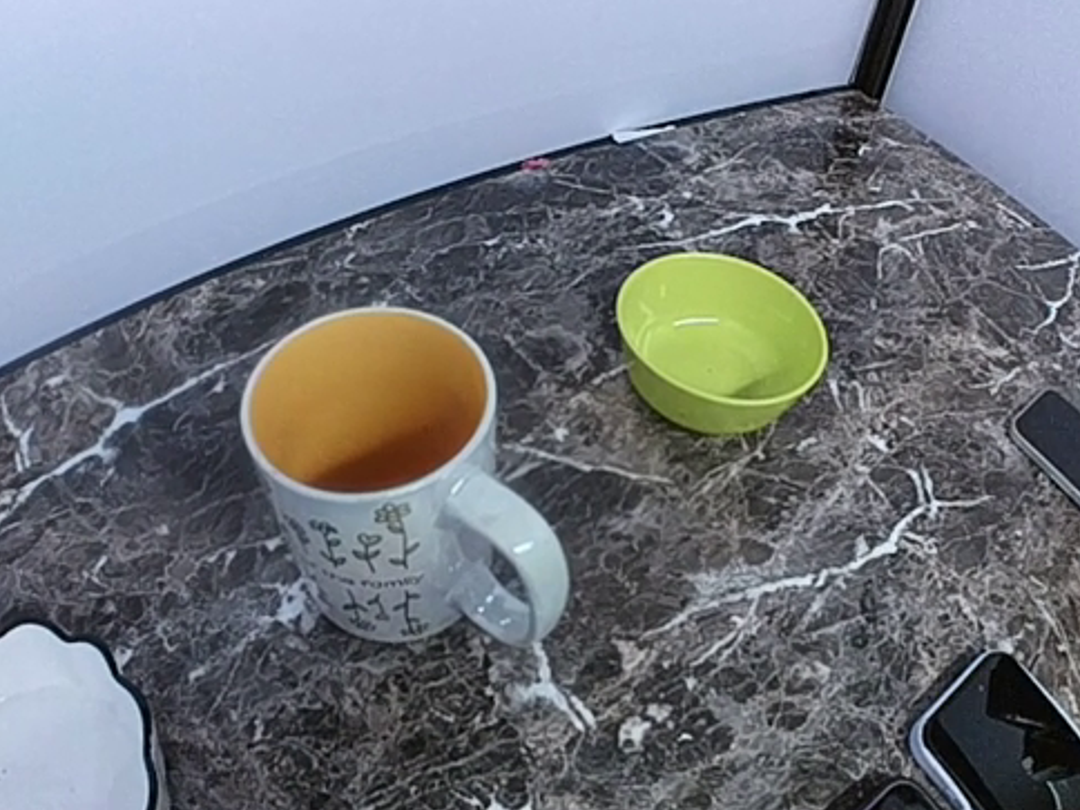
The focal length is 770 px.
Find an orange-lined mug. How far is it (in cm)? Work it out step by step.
Location: (369, 409)
Endpoints: (334, 315), (452, 621)
Size in the image = sqrt((452 - 334)**2 + (621 - 315)**2) = 328 px
Actual size ~ 13.3 cm
Distance from the camera = focal length * actual size / size in the image = 770 * 13.3 / 328 = 31.2 cm
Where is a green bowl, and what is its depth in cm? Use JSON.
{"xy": [726, 342], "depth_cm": 42.9}
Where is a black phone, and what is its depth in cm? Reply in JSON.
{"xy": [998, 748], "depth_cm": 29.3}
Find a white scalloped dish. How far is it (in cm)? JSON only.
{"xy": [21, 766], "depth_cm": 26.2}
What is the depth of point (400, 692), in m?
0.312
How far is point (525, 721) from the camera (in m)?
0.308
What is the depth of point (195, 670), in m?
0.309
